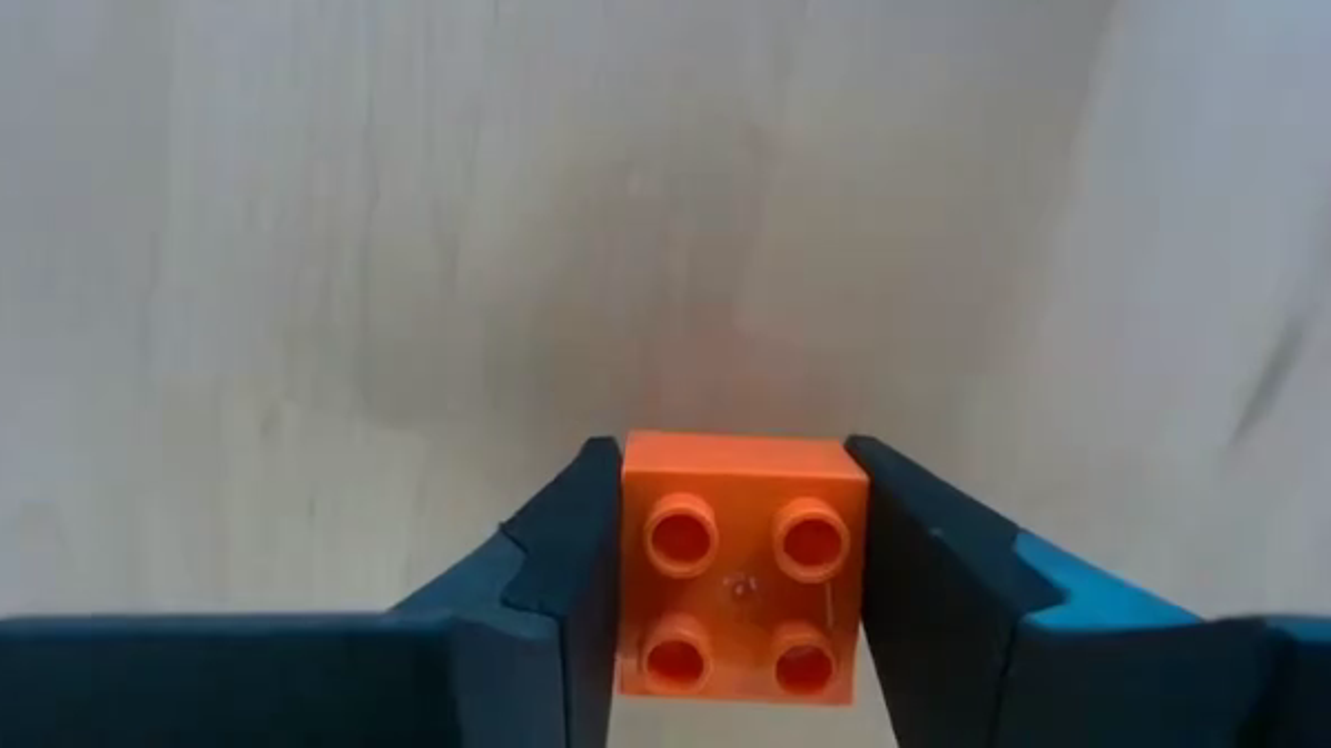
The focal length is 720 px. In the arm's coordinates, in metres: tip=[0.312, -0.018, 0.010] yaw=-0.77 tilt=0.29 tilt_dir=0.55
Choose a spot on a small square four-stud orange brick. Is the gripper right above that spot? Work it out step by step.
Small square four-stud orange brick: pixel (744, 566)
Going straight down, the gripper lands at: (733, 481)
Error right in the image ~ -0.002 m
Error up in the image ~ -0.005 m
Image right, in the arm's axes = (cos(yaw), sin(yaw)) = (cos(-0.77), sin(-0.77)) = (0.718, -0.696)
Image up, in the arm's axes = (-sin(yaw), cos(yaw)) = (0.696, 0.718)
Move = error right * image right + error up * image up = -0.002 * (0.718, -0.696) + (-0.005) * (0.696, 0.718) = (-0.005, -0.002) m
Target = tip + move = (0.312, -0.018) + (-0.005, -0.002) = (0.307, -0.020) m
Distance to move = sqrt((-0.005)**2 + (-0.002)**2) = 0.005 m
Lined up (within 0.02 m)? 0.005 < 0.02, so yes
